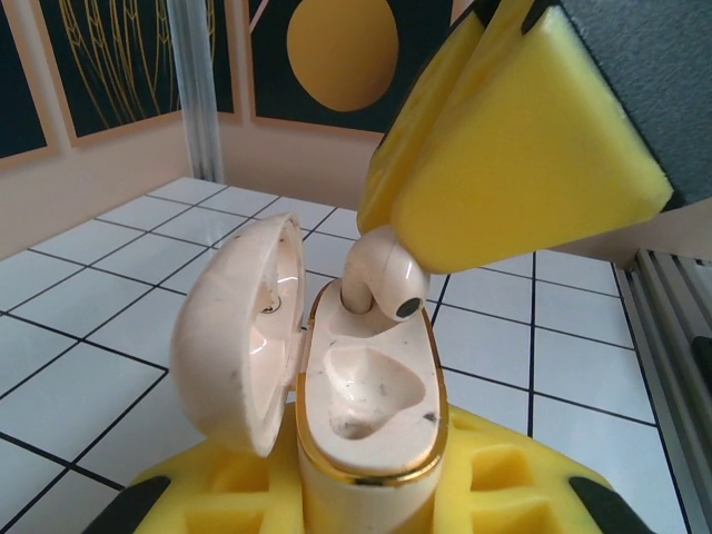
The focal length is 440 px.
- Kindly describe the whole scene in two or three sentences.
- A pale earbud case with gold trim stands open in the foreground between yellow gripper parts, with one earbud at its far slot and the nearer slot empty. Another yellow gripper finger touches the earbud from above. Behind them are a white surface with a black grid, pale pinkish walls, metal rails and dark framed artwork with golden designs.
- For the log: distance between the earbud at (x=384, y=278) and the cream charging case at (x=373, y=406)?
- Roughly 0.8 in.
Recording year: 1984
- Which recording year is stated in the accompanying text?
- 1984
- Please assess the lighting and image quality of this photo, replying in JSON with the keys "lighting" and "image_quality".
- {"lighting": "bright and fairly even indoor light", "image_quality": "generally clear, with slight softness"}
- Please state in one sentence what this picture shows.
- The picture shows yellow gripper fingers around an open, pale charging case with gold trim and a single earbud, above a white tiled surface.
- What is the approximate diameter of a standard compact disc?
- About 12 centimetres
